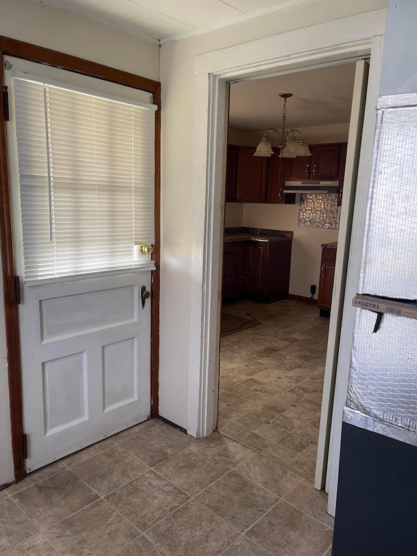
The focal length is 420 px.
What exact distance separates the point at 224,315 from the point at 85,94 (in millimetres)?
3589

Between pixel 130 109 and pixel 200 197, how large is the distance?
63 centimetres

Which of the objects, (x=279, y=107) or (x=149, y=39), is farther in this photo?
(x=279, y=107)

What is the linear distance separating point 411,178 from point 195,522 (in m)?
1.73

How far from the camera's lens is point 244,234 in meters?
6.54

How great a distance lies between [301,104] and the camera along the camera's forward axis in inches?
171

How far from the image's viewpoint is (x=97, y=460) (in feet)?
7.75

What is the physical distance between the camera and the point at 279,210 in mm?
6211

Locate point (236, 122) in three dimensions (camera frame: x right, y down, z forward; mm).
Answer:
(376, -2065, 5566)

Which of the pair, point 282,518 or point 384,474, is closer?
point 384,474

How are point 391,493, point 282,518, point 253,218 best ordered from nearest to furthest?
point 391,493 → point 282,518 → point 253,218

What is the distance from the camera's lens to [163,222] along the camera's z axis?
260 cm

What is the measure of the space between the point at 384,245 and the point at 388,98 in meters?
0.39

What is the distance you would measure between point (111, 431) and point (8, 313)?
1.03 metres

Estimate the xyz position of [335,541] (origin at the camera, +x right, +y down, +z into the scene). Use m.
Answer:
(0.41, 0.84, 1.34)

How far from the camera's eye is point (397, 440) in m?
1.17

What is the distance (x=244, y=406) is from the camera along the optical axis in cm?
305

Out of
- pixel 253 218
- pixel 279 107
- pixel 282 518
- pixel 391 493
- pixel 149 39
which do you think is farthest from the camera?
pixel 253 218

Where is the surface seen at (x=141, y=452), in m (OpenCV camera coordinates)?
(-0.39, 1.02, 2.46)

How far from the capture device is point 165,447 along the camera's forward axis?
8.23 feet

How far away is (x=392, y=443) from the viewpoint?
118 centimetres

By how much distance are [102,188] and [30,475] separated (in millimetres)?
1580

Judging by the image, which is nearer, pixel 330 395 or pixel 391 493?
pixel 391 493
